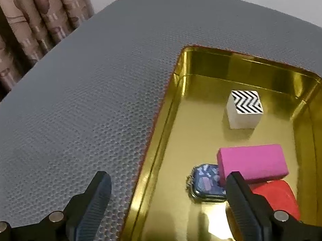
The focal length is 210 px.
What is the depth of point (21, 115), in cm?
26.3
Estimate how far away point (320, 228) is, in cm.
6.3
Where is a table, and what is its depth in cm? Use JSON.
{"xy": [51, 111], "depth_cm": 26.0}
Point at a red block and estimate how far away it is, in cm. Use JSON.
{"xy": [278, 197], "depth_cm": 13.4}
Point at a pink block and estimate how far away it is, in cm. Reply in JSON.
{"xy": [252, 163], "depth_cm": 15.8}
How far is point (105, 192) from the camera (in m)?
0.098
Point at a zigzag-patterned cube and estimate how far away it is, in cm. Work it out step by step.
Position in the image: (246, 106)
Edges: (244, 89), (244, 128)
Size in the image = 128 − 89 = 39 px
Physical size ≈ 4.2 cm
Depth = focal length × physical size / size in the image = 210 × 4.2 / 39 = 22.6 cm
